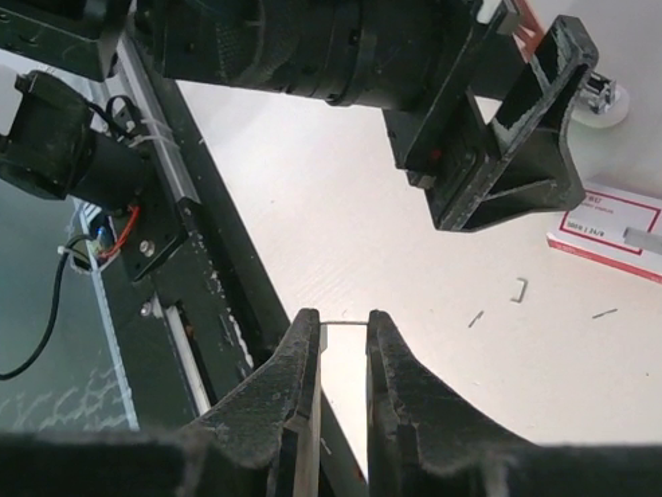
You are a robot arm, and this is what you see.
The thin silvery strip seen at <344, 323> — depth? About 38.4 cm from the camera.
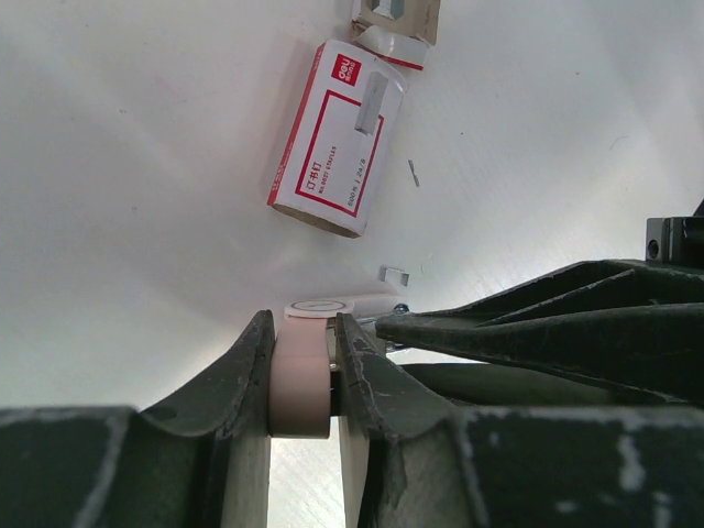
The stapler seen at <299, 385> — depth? About 11.0 cm from the camera.
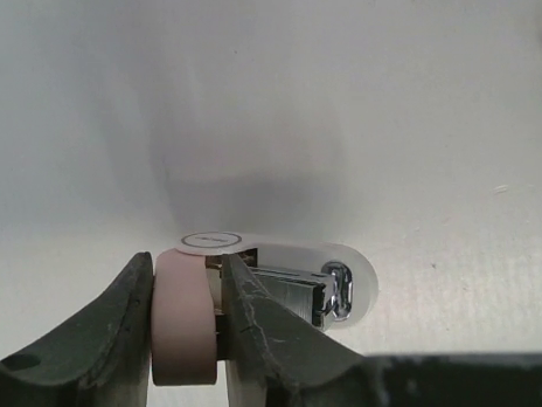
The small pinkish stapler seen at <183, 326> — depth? About 11.0 cm from the camera.
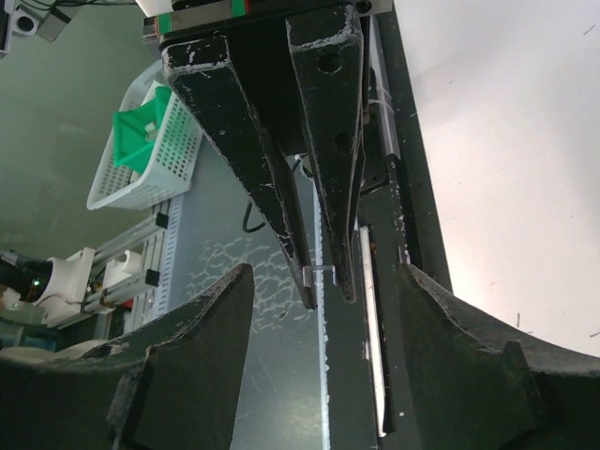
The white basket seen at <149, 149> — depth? About 77.8 cm from the camera.
